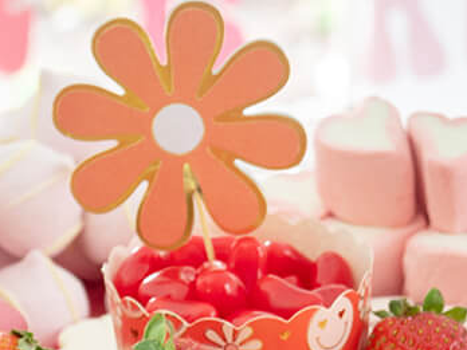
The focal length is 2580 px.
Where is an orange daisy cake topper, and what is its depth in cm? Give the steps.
Location: (181, 125)
Edge pixels: (61, 95), (299, 160)
Size in pixels = sqrt((299 - 61)^2 + (160 - 95)^2) = 247 px
True size: about 6.9 cm
Depth = focal length * true size / size in pixels = 2580 * 6.9 / 247 = 72.1 cm
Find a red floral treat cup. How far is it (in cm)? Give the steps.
Location: (271, 337)
Edge pixels: (113, 321), (364, 325)
Size in pixels = sqrt((364 - 113)^2 + (325 - 321)^2) = 251 px
True size: about 7.0 cm
Depth = focal length * true size / size in pixels = 2580 * 7.0 / 251 = 72.0 cm
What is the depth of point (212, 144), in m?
0.72
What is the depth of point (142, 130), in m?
0.72
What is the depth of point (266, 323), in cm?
70.5
